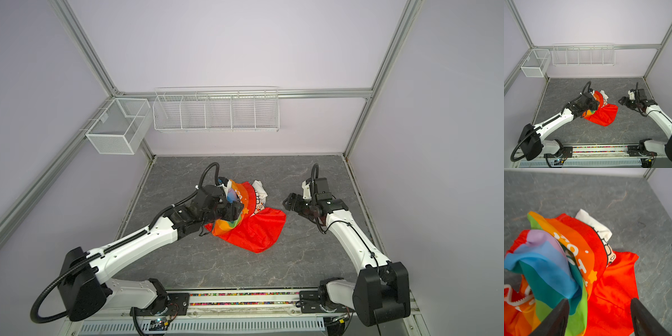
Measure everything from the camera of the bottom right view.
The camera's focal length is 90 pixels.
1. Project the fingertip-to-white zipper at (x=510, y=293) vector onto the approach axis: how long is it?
7.1 centimeters
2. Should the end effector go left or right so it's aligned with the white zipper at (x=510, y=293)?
left
